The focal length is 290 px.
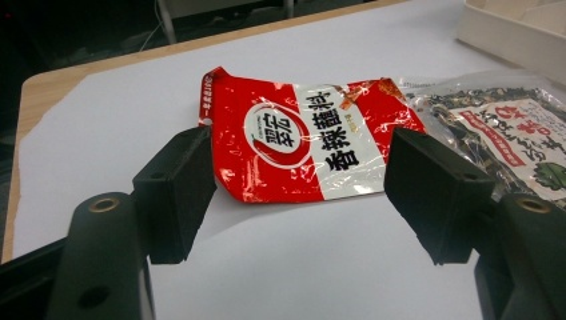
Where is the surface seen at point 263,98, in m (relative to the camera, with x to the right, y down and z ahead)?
(-0.020, -0.065, 0.305)

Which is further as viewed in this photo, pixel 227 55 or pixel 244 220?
pixel 227 55

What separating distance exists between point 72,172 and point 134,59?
0.245 m

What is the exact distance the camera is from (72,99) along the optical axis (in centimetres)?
33.5

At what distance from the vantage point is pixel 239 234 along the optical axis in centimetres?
21.5

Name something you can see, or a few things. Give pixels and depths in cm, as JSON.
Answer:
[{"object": "red packet", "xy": [299, 140], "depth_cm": 27.6}]

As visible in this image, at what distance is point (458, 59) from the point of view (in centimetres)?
39.7

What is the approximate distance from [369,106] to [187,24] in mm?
2091

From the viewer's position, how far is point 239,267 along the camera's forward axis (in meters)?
0.197

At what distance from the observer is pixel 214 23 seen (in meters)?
2.106

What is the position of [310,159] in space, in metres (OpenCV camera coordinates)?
(0.025, -0.001, 0.261)

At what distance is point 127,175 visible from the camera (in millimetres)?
255

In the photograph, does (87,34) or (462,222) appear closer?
(462,222)

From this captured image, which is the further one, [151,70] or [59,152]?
[151,70]

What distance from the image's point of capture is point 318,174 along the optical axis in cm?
25.0

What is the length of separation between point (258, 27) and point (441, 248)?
0.502 meters

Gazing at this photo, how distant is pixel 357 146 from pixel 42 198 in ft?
0.893

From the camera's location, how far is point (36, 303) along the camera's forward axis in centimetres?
6.3
